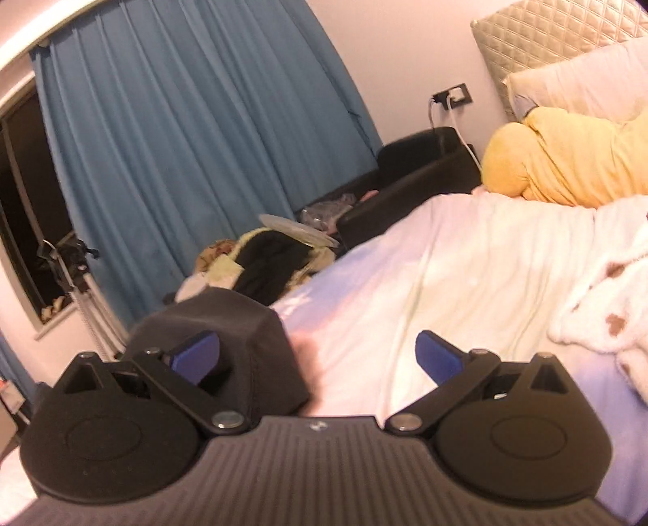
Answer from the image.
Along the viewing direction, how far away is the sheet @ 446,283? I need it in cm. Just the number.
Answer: 37.5
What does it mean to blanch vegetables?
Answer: Boil them briefly, then cool them in ice water
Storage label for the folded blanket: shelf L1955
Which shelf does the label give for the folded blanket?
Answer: L1955
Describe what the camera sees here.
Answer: The view is a tilted look at a bedroom, with a pale bed on the right and a blue curtain over a dark window on the left. A dark seat and a heap of clothes or fabric are beyond the bed, and a soft yellow item rests near the headboard. The black gripper with blue pads fills the bottom of the frame.
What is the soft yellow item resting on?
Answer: The bed
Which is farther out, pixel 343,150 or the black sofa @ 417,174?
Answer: pixel 343,150
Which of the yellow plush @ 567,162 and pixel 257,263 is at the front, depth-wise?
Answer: yellow plush @ 567,162
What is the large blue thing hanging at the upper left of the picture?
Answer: A curtain
